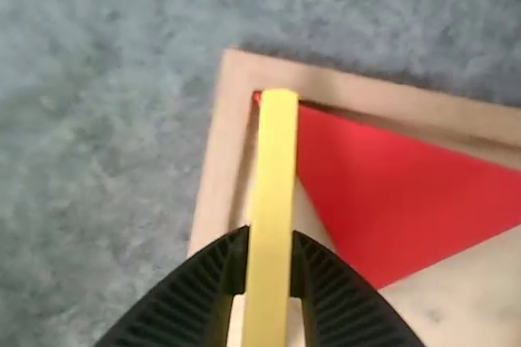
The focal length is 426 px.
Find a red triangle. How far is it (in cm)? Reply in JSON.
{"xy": [411, 194], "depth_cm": 12.5}
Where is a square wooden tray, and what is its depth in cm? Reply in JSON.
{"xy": [225, 157], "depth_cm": 12.7}
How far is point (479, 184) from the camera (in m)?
0.122
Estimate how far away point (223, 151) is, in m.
0.127
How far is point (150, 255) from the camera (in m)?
0.146
